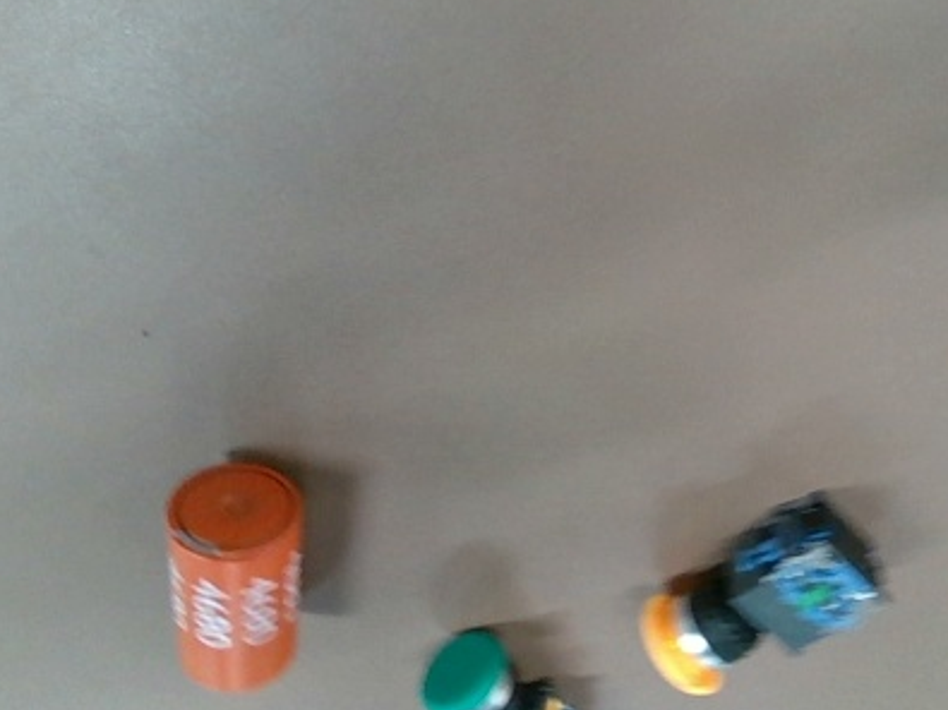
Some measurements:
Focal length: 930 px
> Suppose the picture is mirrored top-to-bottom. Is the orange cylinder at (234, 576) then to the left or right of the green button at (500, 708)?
left
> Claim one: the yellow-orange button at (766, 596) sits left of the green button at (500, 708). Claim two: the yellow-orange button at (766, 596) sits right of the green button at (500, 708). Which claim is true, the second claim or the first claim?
the second claim
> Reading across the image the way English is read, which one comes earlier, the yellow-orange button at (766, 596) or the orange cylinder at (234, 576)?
the orange cylinder
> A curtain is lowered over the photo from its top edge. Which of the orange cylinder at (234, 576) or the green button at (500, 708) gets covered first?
the orange cylinder
